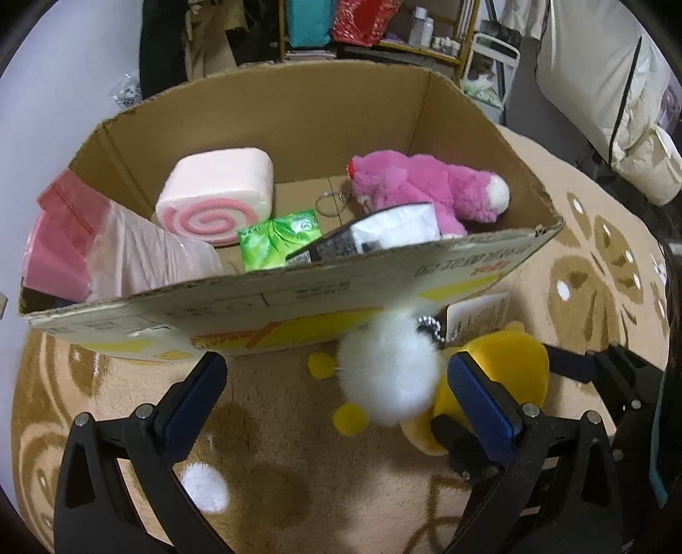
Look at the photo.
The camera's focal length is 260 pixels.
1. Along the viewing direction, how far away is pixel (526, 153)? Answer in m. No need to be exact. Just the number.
0.32
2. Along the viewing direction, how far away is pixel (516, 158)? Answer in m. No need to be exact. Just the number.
0.09
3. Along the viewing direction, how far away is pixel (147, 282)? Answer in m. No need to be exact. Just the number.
0.09
